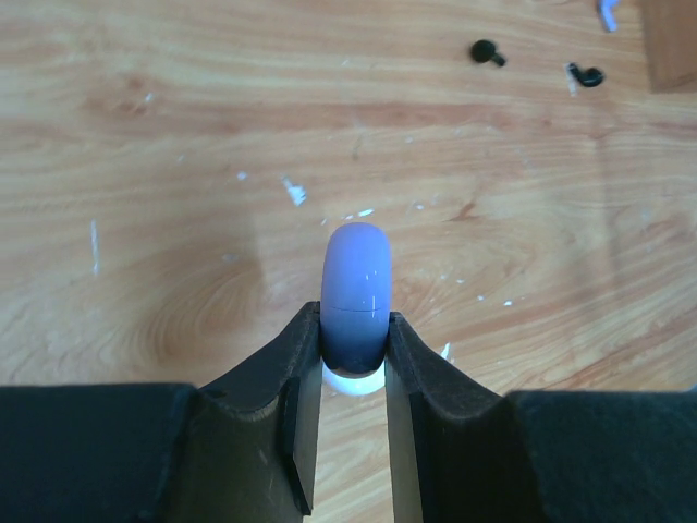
Q1. In the real world, how long is the lavender charging case? Round it.
A1. about 4 cm

Q2. Guess how far the black earbud seen at (591, 76) is from the lens. Round it.
A2. about 33 cm

Q3. More than 5 cm wide: is that true of the lavender charging case? Return a boolean.
A3. false

Q4. So how far is the black earbud seen at (591, 76) from the lavender charging case seen at (356, 275)? Round it.
A4. about 32 cm

